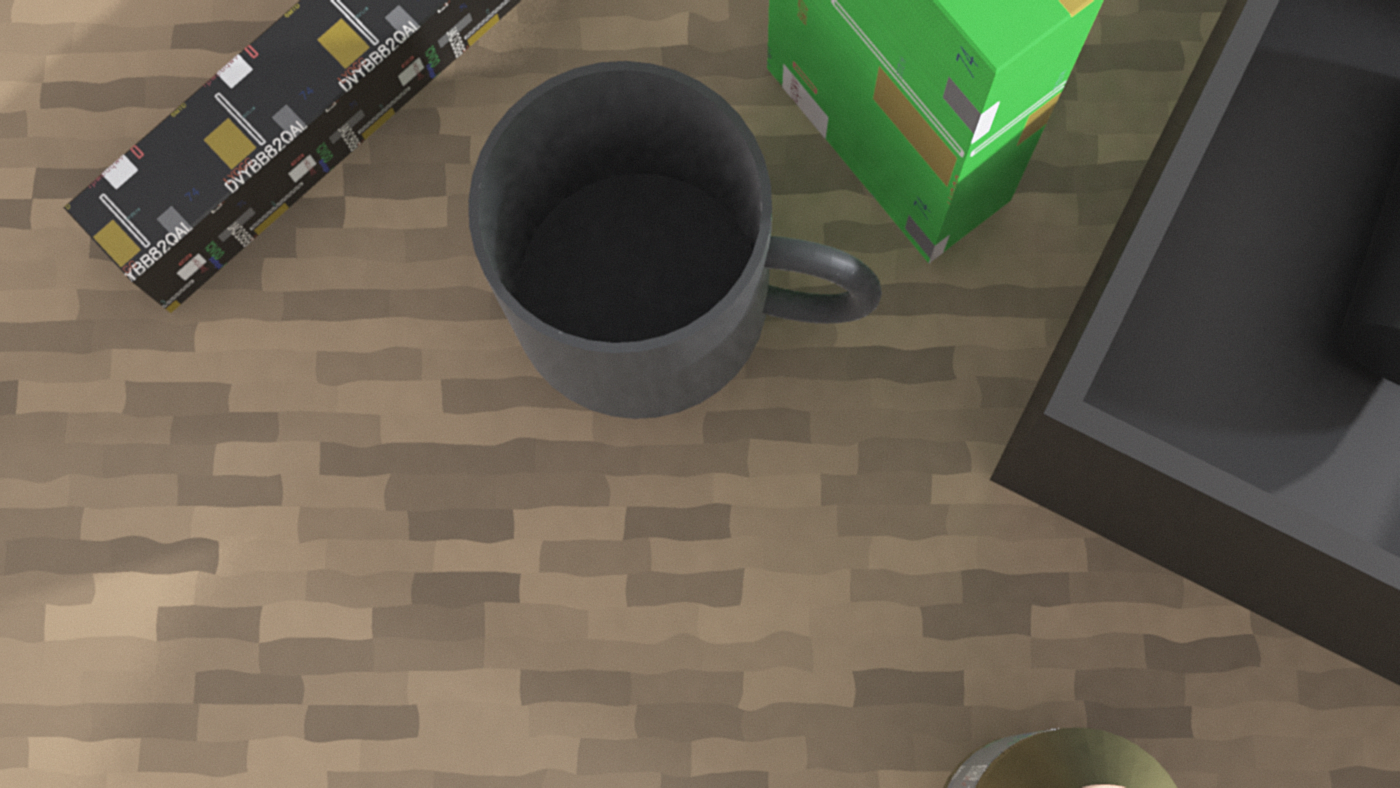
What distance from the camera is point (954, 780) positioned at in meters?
0.60

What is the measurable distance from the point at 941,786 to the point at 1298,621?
0.13 meters

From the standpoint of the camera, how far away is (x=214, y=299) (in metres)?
0.66

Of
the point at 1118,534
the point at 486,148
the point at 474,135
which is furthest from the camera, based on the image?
the point at 474,135

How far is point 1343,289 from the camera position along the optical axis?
64.7 centimetres

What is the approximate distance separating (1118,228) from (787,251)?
12.9 cm

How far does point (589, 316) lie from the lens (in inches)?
25.61

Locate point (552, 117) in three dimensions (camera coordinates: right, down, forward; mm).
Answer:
(-46, -86, 584)

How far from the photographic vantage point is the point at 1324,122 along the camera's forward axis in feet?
2.16

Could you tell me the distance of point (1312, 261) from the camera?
64.9cm

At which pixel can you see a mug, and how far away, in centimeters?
(640, 239), 65.5 centimeters

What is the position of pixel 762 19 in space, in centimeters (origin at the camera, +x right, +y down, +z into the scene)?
(2.2, -13.4, 67.5)

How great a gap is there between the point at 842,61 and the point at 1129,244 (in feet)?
0.37

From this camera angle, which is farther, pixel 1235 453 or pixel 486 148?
pixel 1235 453

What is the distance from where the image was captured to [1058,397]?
1.716 feet

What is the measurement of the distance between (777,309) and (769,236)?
6.8cm

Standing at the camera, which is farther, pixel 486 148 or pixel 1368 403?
pixel 1368 403

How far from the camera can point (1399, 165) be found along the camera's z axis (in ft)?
2.02
